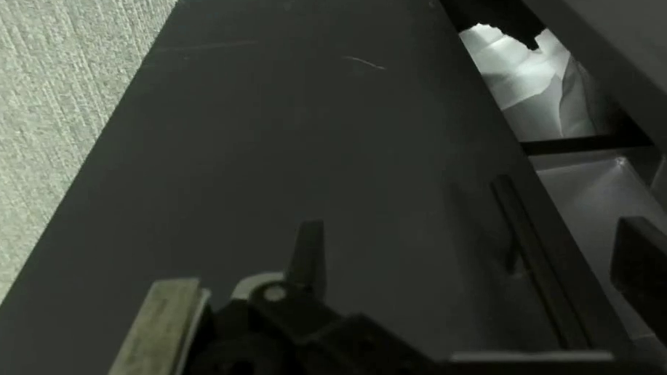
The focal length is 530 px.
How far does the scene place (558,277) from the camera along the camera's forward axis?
0.226 meters

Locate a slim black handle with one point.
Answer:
[542,269]

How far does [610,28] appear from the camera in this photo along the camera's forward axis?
277mm

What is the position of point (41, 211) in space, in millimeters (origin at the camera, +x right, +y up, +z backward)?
(-550, -46, -1063)

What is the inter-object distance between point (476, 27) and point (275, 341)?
2.263 ft

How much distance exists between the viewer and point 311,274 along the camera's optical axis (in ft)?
0.417

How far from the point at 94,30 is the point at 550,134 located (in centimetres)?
69.0

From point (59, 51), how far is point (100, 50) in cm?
6.4

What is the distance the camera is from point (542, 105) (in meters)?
0.667

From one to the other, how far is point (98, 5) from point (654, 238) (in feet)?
2.844

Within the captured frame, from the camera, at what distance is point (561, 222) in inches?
10.16

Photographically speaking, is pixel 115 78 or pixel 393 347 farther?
pixel 115 78

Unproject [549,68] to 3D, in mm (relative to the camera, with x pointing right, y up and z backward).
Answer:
(284, 157, -681)

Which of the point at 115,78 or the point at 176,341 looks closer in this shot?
the point at 176,341

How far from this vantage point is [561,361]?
0.093m

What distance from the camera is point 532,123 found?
0.651m

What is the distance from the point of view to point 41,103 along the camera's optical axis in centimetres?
92.9
